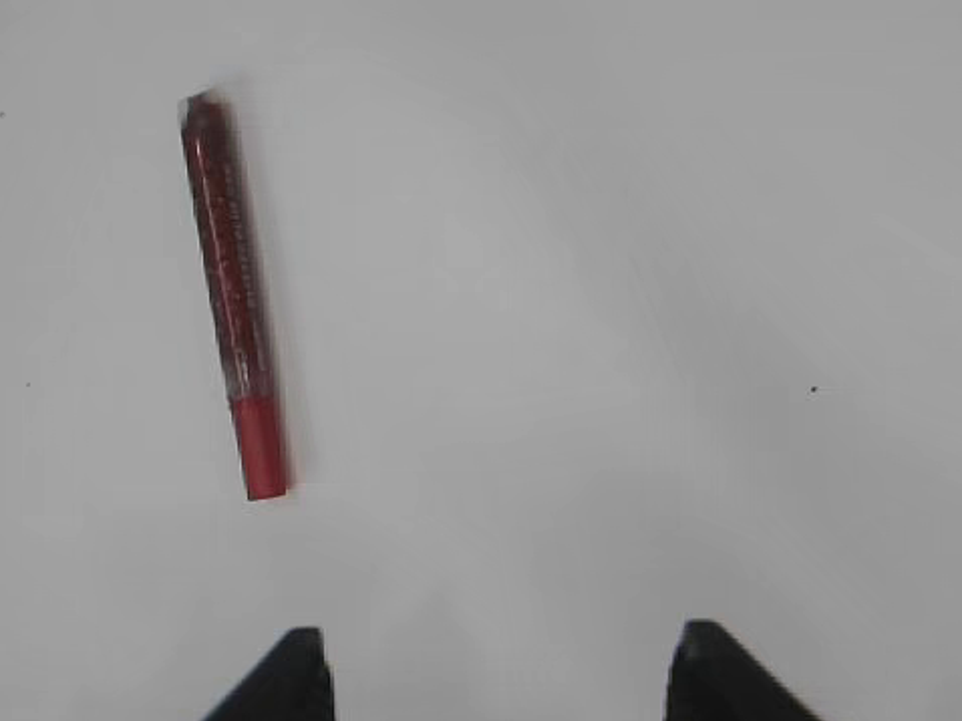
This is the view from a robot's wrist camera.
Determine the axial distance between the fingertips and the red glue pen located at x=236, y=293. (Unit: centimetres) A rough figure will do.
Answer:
The red glue pen located at x=236, y=293 is 21 centimetres ahead.
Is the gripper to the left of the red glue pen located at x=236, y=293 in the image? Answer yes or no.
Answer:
No
